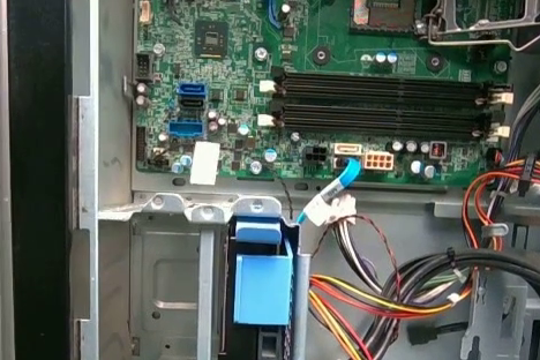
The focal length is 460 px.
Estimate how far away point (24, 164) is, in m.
0.146
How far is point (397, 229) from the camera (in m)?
0.325
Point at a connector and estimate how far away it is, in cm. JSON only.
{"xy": [375, 159], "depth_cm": 29.5}
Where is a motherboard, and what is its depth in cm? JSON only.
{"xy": [306, 67], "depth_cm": 29.6}
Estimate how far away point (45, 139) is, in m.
0.146
